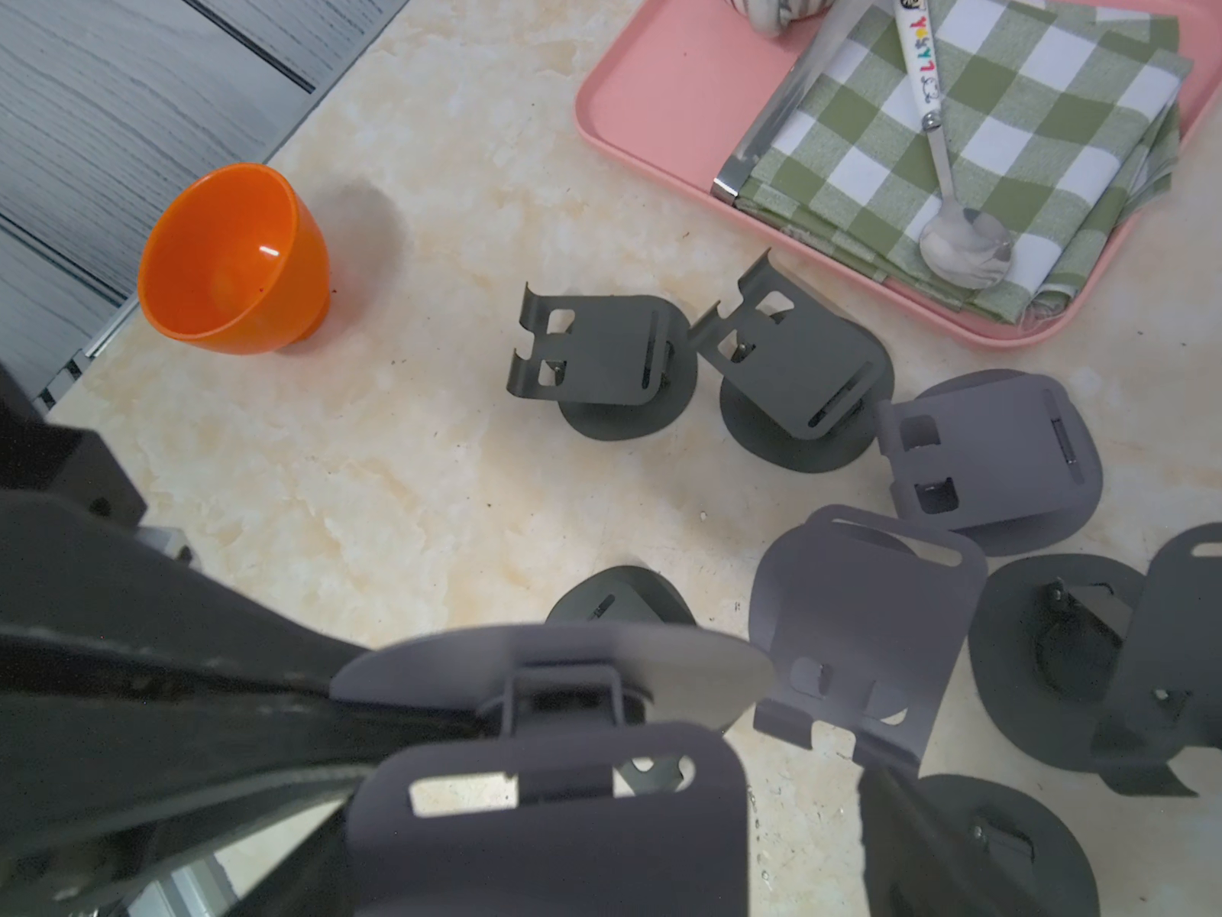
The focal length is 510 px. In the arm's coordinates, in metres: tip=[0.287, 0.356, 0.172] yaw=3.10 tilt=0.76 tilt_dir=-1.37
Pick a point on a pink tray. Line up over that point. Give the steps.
Pink tray: pixel (674, 93)
Spot straight below the gripper: (713, 697)
Error right in the image: about -0.014 m
Error up in the image: about 0.332 m
Image right, in the arm's axes = (cos(yaw), sin(yaw)) = (cos(3.10), sin(3.10)) = (-0.999, 0.042)
Image up, in the arm's axes = (-sin(yaw), cos(yaw)) = (-0.042, -0.999)
Move = error right * image right + error up * image up = -0.014 * (-0.999, 0.042) + 0.332 * (-0.042, -0.999) = (0.000, -0.332) m
Target = tip + move = (0.287, 0.356) + (0.000, -0.332) = (0.287, 0.024) m
Length of the move = sqrt(0.000^2 + (-0.332)^2) = 0.332 m
Lined up already (within 0.02 m)? 0.332 >= 0.02, so no
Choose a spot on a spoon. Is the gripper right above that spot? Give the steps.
Spoon: pixel (964, 237)
Spot straight below the gripper: (713, 697)
Error right in the image: about 0.127 m
Error up in the image: about 0.198 m
Image right, in the arm's axes = (cos(yaw), sin(yaw)) = (cos(3.10), sin(3.10)) = (-0.999, 0.042)
Image up, in the arm's axes = (-sin(yaw), cos(yaw)) = (-0.042, -0.999)
Move = error right * image right + error up * image up = 0.127 * (-0.999, 0.042) + 0.198 * (-0.042, -0.999) = (-0.135, -0.192) m
Target = tip + move = (0.287, 0.356) + (-0.135, -0.192) = (0.152, 0.164) m
Length of the move = sqrt((-0.135)^2 + (-0.192)^2) = 0.235 m
Lined up (within 0.02 m)? 0.235 >= 0.02, so no
